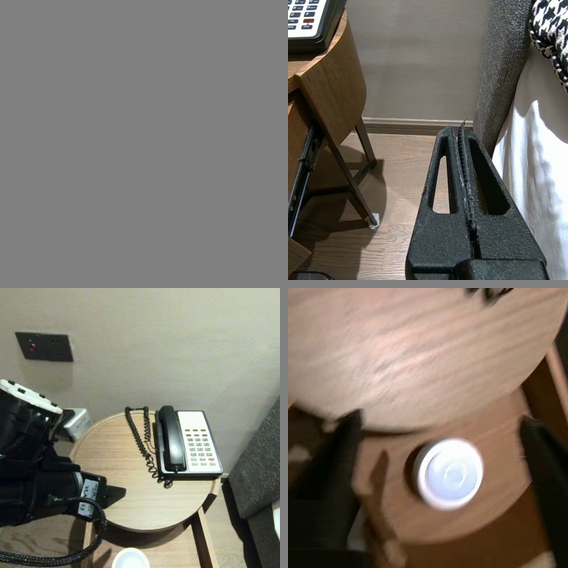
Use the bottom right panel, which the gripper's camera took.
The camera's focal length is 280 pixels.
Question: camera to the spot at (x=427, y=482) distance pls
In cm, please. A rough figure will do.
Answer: 30 cm

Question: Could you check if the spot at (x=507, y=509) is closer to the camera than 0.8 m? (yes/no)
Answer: yes

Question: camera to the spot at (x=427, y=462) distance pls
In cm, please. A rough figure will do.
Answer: 30 cm

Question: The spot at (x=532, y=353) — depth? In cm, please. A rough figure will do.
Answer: 27 cm

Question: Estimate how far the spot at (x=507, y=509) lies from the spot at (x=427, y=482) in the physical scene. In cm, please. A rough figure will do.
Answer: 15 cm

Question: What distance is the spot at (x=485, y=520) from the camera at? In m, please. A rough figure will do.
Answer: 0.38 m

